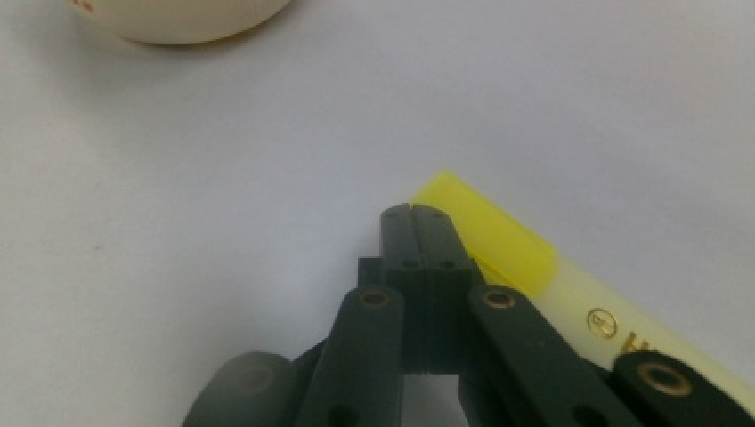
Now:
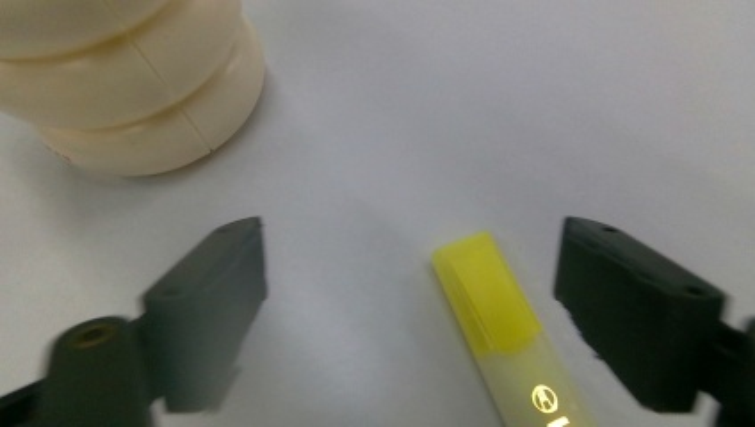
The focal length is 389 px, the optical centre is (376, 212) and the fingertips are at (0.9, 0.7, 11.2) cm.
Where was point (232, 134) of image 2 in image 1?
[282, 6]
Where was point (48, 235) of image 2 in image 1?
[57, 102]
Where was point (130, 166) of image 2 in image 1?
[167, 24]
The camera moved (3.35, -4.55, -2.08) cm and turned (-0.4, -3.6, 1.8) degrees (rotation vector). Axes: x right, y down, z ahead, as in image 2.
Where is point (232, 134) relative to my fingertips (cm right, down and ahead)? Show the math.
Same point in image 1: (282, 6)
Lens distortion: small
Corrected for the turn = (282, 6) rotated by (0.4, 3.6, -1.8) degrees = (301, 8)
Shift in y = 8 − 134 = -126 px
Pixels from centre = 8 − 212 = -204 px
Depth = (focal length × move down − pixels from centre × move ahead) ÷ shift = (389 × (-4.55) − (-204) × (-2.08)) ÷ (-126) = (-1769.95 − 424.32) ÷ (-126) = -2194.27 ÷ (-126) = 17.4 cm
Right of the camera = (x − centre x) × depth ÷ focal length = (232 − 376) × 17.4 ÷ 389 = -6.4 cm
Down from the camera = (y − centre y) × depth ÷ focal length = (134 − 212) × 17.4 ÷ 389 = -3.5 cm
From the fingertips = (right, down, depth) − fingertips = (-6.4, -3.5, 17.4) − (0.9, 0.7, 11.2) = (-7.3, -4.2, 6.2) cm
Between the fingers? no
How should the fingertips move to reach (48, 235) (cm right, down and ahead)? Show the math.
Same point in image 1: (57, 102)
Lens distortion: small
Corrected for the turn = (57, 102) rotated by (0.4, 3.6, -1.8) degrees = (92, 114)
Shift in y = 114 − 235 = -121 px
Pixels from centre = 114 − 212 = -98 px
Depth = (focal length × move down − pixels from centre × move ahead) ÷ shift = (389 × (-4.55) − (-98) × (-2.08)) ÷ (-121) = (-1769.95 − 203.84) ÷ (-121) = -1973.79 ÷ (-121) = 16.3 cm
Right of the camera ≈ -13.9 cm
Down from the camera ≈ 1.0 cm
From the fingertips = (right, down, depth) − fingertips = (-13.9, 1.0, 16.3) − (0.9, 0.7, 11.2) = (-14.8, 0.3, 5.1) cm
Between the fingers? no
